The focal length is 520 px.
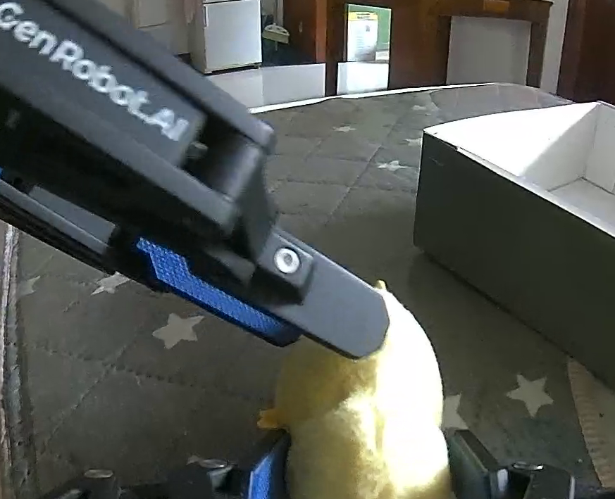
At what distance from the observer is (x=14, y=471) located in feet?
0.57

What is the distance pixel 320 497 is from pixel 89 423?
12.8 cm

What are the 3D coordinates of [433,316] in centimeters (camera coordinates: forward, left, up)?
(24.9, -6.1, -3.2)

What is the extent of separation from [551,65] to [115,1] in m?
3.39

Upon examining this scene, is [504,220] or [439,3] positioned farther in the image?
[439,3]

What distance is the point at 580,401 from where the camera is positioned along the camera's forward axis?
193 millimetres

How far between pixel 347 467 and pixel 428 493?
0.78 inches

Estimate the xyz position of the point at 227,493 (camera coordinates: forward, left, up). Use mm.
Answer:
(92, 16, -46)

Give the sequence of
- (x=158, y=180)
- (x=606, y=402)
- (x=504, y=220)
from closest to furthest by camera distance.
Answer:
(x=158, y=180), (x=606, y=402), (x=504, y=220)

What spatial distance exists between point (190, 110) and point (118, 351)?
0.622 ft

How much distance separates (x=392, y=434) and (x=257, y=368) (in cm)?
12.0

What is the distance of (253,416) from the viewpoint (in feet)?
0.66

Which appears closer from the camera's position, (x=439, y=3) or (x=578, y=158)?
(x=578, y=158)

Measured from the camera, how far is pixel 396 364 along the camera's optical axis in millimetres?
122

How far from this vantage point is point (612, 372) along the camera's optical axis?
0.638ft

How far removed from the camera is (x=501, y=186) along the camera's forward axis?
0.22 meters

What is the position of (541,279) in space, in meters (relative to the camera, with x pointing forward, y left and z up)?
(0.217, -0.104, -0.012)

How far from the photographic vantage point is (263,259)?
108 mm

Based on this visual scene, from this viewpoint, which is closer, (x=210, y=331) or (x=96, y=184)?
(x=96, y=184)

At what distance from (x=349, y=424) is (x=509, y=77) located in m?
2.78

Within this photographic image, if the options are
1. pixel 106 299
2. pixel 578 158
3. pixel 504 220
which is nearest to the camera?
pixel 504 220

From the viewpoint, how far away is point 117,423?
0.20m

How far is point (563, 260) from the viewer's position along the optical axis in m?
0.20
